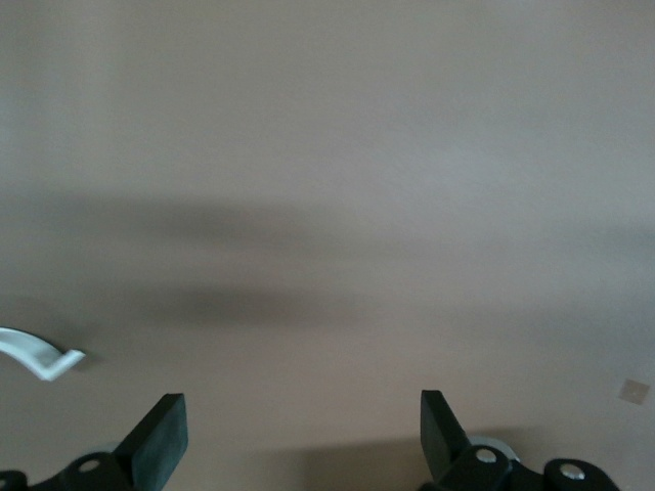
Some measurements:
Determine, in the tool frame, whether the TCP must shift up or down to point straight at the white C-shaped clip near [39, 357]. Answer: Move down.
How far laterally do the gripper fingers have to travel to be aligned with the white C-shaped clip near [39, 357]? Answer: Just about 10.1 inches to the left.
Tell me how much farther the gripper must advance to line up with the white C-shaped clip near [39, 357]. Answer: 7.5 inches in the pointing direction.
